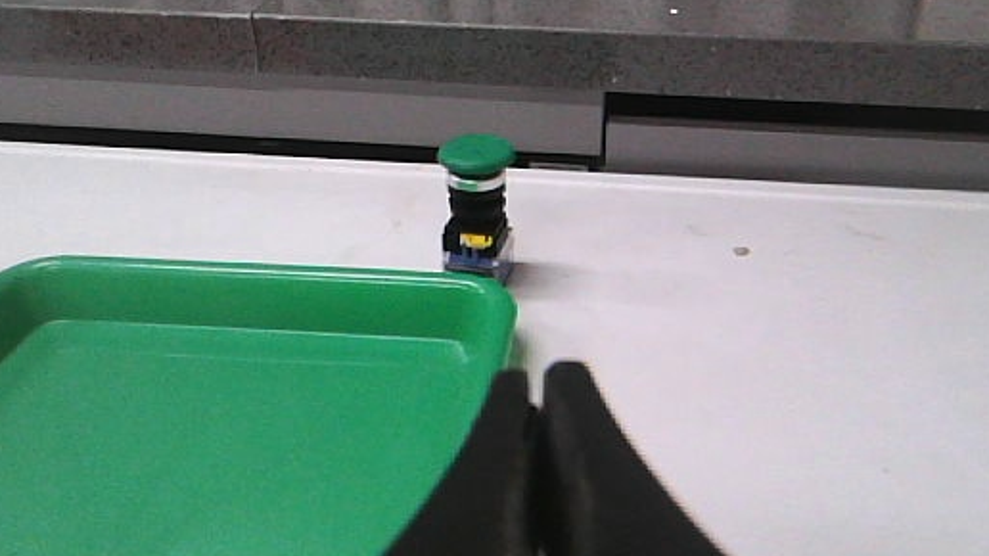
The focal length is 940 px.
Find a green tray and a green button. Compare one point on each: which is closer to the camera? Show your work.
Green tray: pixel (179, 451), depth ~ 37.5 cm
Green button: pixel (476, 154), depth ~ 45.4 cm
Compare the depths: 37.5 < 45.4
Closer: green tray
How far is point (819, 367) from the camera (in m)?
0.423
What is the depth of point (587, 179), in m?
0.597
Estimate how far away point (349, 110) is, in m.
0.621
